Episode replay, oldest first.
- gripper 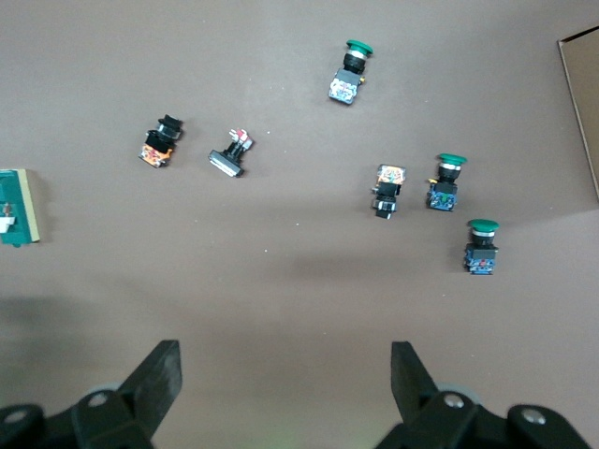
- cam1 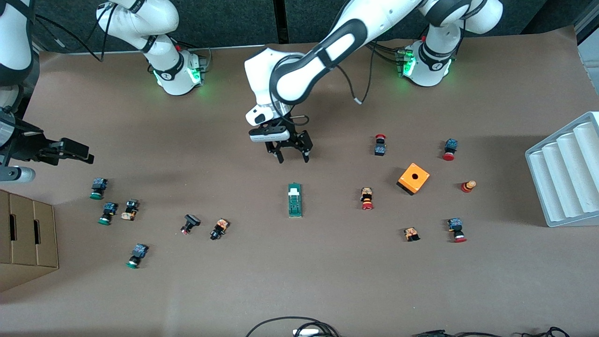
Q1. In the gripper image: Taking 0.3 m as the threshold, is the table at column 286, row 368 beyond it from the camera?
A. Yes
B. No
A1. A

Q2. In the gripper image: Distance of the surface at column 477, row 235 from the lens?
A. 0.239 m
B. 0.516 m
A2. B

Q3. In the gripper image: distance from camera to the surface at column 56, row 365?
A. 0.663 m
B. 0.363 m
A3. A

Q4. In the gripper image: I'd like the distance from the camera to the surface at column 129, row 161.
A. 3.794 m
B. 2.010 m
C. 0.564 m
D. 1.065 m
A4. C

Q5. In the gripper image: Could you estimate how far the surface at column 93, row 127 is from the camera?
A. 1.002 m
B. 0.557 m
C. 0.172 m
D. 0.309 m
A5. B

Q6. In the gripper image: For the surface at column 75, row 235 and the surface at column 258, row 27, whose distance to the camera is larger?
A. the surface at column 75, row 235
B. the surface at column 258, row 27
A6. A

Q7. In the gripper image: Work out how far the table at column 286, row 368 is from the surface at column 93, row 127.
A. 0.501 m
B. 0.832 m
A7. A

